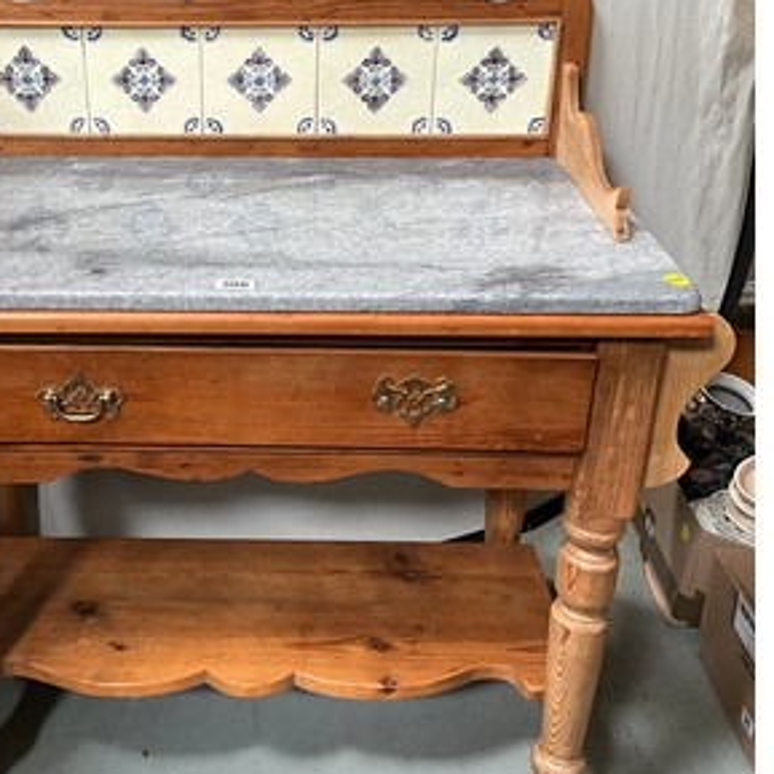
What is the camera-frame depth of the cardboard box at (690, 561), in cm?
163.1
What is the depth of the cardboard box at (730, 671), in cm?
146.3
